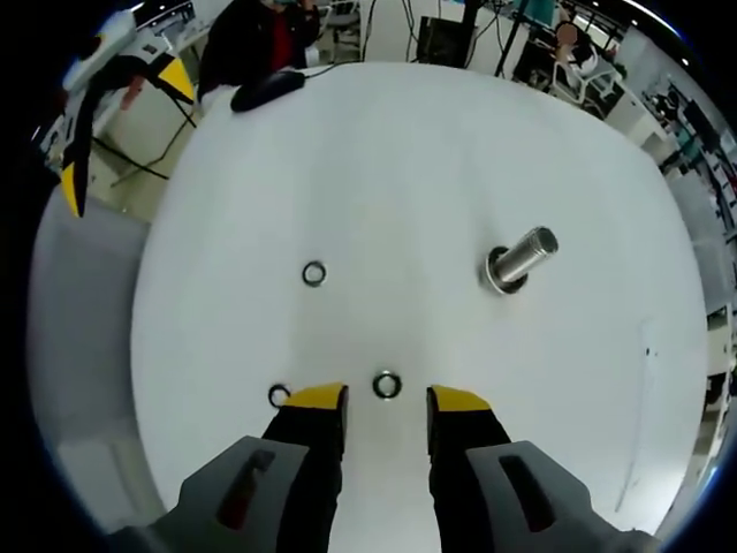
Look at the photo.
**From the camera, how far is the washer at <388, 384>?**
Close to 14.9 cm.

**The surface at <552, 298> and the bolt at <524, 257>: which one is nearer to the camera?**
Going with the bolt at <524, 257>.

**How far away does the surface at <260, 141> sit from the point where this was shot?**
Around 21.3 cm.

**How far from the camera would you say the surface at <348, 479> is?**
12.7 cm.

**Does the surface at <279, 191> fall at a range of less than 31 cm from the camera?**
yes

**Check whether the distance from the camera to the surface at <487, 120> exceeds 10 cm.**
yes

